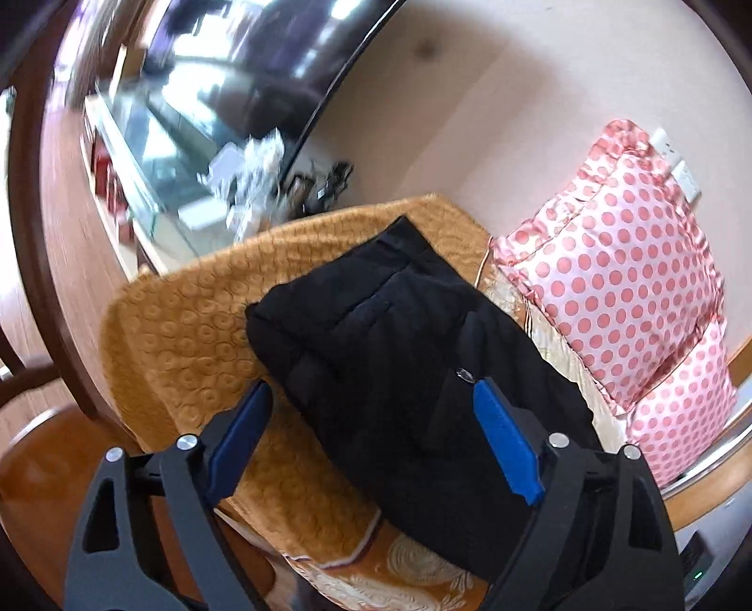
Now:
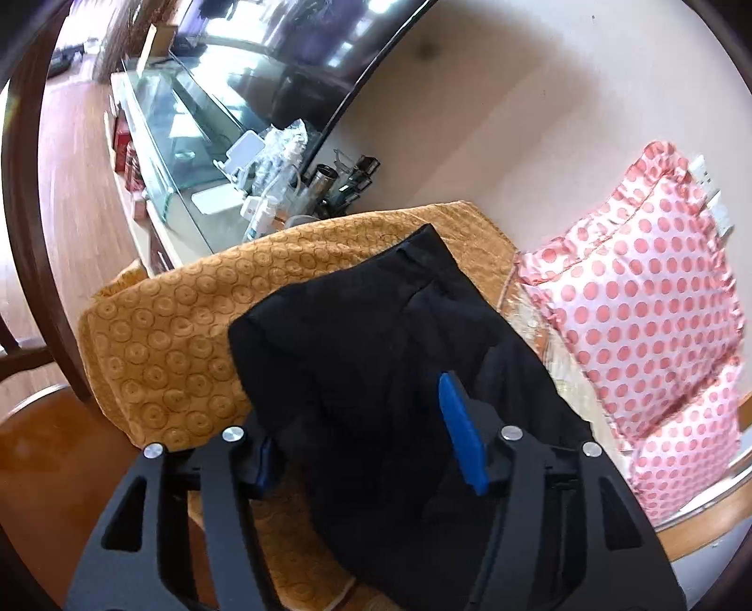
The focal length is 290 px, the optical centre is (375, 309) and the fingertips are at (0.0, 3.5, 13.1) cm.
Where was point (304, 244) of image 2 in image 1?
[299, 236]
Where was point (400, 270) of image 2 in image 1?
[382, 257]
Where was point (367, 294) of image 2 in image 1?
[356, 277]
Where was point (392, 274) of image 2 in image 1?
[376, 256]
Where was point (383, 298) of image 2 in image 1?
[369, 280]
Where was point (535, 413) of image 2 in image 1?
[521, 379]
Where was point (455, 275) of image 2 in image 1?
[431, 257]
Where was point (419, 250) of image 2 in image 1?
[396, 238]
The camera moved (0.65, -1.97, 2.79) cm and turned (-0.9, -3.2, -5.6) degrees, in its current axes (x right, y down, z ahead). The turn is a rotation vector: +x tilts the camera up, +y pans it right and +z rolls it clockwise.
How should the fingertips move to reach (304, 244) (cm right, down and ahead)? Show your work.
Match in image 1: (299, 236)
Lens distortion: small
With the camera's turn undone = (299, 236) rotated by (0.9, 3.2, 5.6) degrees = (323, 226)
Disparity in x = 323 - 304 = 19 px
Pixels from centre = 323 - 375 = -52 px
Depth = (focal length * move right - pixels from centre * move ahead) / disparity = (290 * 0.65 - (-52) * 2.79) / 19 = (188.5 - (-145.08)) / 19 = 333.58 / 19 = 17.6 cm
Right of the camera ~ -4.4 cm
Down from the camera ~ -4.1 cm
Offset = (right, down, depth) - fingertips = (-4.4, -4.1, 17.6) - (0.0, 3.5, 13.1) = (-4.4, -7.6, 4.5) cm
Between the fingers? no
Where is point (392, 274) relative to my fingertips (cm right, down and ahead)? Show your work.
Match in image 1: (376, 256)
Lens distortion: small
With the camera's turn undone = (376, 256) rotated by (0.9, 3.2, 5.6) degrees = (398, 252)
Disparity in y = 252 - 274 = -22 px
Pixels from centre = 252 - 309 = -57 px
Depth = (focal length * move down - pixels from centre * move ahead) / disparity = (290 * (-1.97) - (-57) * 2.79) / (-22) = (-571.3 - (-159.03)) / (-22) = -412.27 / (-22) = 18.7 cm
Right of the camera = (x - centre x) * depth / focal length = (392 - 375) * 18.7 / 290 = 1.1 cm
Down from the camera = (y - centre y) * depth / focal length = (274 - 309) * 18.7 / 290 = -2.3 cm
Offset = (right, down, depth) - fingertips = (1.1, -2.3, 18.7) - (0.0, 3.5, 13.1) = (1.1, -5.8, 5.6) cm
Between the fingers? no
